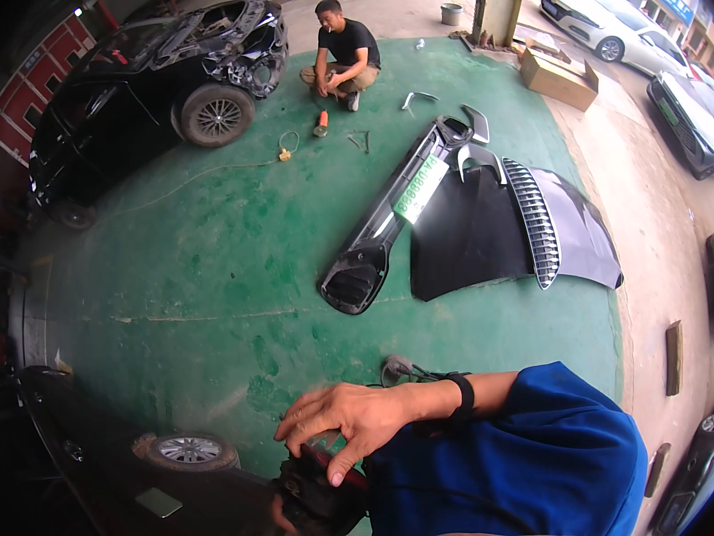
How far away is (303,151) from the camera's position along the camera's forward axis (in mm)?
1771

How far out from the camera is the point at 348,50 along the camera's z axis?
1.563 m

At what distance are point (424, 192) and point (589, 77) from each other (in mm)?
2099

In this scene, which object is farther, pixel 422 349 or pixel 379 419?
pixel 422 349

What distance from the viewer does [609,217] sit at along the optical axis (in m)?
1.377

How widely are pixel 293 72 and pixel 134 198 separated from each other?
1.828 meters

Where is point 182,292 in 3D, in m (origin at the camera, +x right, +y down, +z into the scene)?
(-1.189, 0.178, 1.593)

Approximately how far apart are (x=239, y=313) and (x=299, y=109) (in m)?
1.564

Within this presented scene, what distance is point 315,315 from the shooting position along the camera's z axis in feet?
4.915

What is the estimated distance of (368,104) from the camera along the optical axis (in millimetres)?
1822

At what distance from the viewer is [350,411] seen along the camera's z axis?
266 millimetres

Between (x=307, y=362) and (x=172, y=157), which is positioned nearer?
(x=307, y=362)

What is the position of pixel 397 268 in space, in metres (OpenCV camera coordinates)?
(0.220, 0.003, 1.481)

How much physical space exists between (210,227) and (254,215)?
36.8cm

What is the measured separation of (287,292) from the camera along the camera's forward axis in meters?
1.556

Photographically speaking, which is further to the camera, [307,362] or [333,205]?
[333,205]

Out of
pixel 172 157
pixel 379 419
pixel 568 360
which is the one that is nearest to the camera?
pixel 379 419

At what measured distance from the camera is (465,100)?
5.606 feet

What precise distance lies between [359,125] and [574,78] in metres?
2.007

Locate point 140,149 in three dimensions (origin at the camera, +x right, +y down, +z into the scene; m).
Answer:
(-1.783, -0.927, 1.552)

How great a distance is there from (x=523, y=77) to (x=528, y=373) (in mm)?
2647

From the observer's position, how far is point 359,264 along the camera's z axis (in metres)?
1.429

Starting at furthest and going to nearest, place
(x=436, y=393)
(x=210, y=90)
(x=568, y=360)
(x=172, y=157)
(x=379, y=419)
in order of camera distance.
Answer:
(x=172, y=157) → (x=210, y=90) → (x=568, y=360) → (x=436, y=393) → (x=379, y=419)
